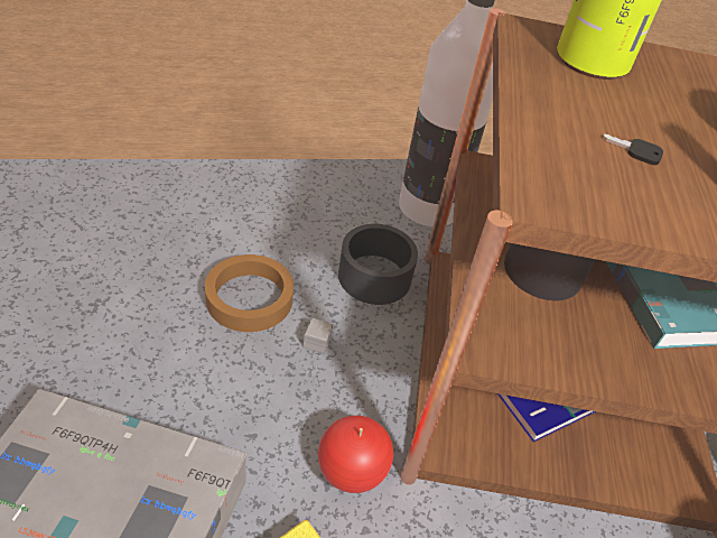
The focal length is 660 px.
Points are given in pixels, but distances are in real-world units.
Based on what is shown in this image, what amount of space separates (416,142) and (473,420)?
36.0 centimetres

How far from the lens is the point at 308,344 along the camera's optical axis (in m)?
0.72

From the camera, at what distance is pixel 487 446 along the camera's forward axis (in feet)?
2.12

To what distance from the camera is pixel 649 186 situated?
0.44 metres

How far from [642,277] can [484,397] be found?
207 millimetres

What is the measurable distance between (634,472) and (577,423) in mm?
71

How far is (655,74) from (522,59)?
12.4cm

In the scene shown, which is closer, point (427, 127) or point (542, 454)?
point (542, 454)

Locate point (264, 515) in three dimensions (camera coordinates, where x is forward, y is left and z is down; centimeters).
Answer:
(59.3, 8.3, 22.0)

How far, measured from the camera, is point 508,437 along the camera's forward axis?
0.66 m

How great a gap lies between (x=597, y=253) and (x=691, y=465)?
378 mm

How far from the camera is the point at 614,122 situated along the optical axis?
0.50 m

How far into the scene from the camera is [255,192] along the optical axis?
2.967ft

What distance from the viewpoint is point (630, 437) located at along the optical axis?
67.1 cm

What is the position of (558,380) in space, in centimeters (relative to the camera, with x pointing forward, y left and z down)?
(51.5, -15.9, 8.9)

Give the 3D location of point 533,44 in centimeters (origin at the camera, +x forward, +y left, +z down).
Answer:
(57.7, -15.6, -20.0)

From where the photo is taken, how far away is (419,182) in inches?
33.72

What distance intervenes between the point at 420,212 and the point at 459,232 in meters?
0.26

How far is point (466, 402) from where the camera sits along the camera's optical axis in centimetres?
68.0
